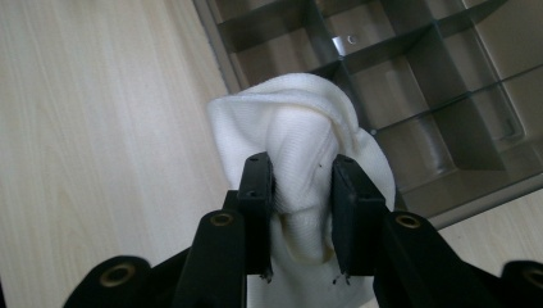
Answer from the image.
What's the distance to the white knitted cloth located at <301, 146> from the camera position? (Unit: centimeters)
=> Close to 9.4 cm.
Judging by depth only, is the spot at <226, 53> nearer to the viewer than the spot at <375, 96>?
=> Yes
Straight-line distance, the spot at <226, 53> to the white knitted cloth located at <301, 146>? (Unit: centimeters)
=> Estimated: 10.6 cm.
Any idea how far the spot at <514, 98> is from the spot at <122, 145>? (Unit: centimeters)
=> Somewhere around 34.9 cm.
